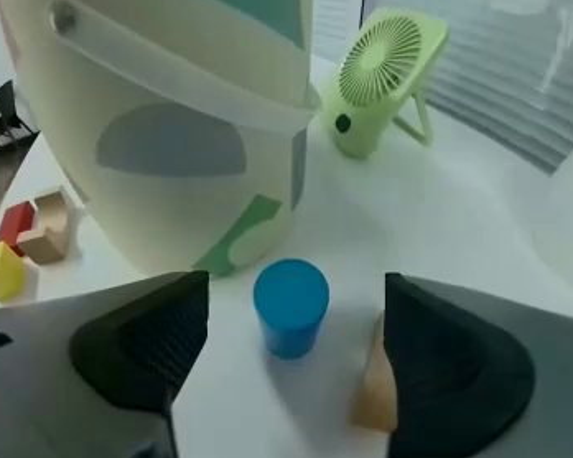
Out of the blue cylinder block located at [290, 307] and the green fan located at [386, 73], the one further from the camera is the green fan.
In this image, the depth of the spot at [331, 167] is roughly 24.2 cm.
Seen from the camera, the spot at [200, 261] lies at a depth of 15.1 cm.
